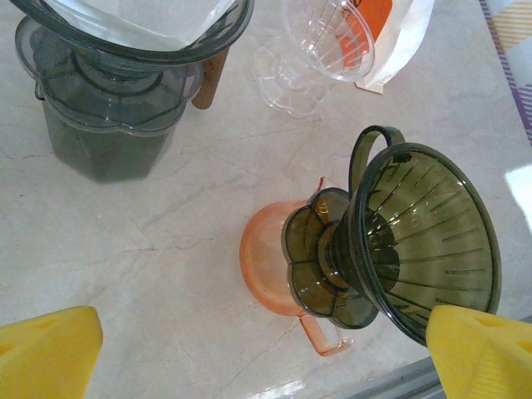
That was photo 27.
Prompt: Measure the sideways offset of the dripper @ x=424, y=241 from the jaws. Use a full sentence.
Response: For the fingers to line up with the dripper @ x=424, y=241, the hand should shift 10.5 cm right.

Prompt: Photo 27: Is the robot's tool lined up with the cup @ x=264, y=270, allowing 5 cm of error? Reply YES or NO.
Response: NO

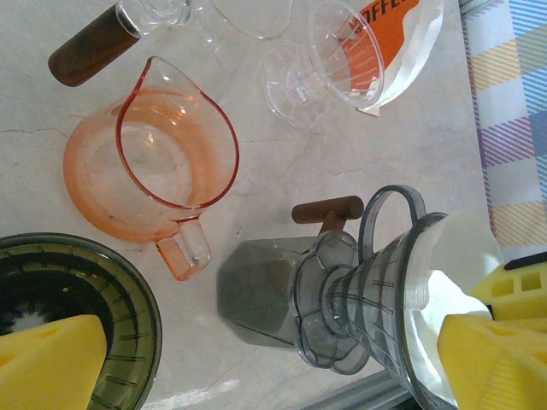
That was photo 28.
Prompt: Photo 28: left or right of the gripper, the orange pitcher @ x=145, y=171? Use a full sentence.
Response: The lateral correction needed for the orange pitcher @ x=145, y=171 is to the left.

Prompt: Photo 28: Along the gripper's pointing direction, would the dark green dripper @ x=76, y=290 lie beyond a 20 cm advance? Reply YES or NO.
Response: NO

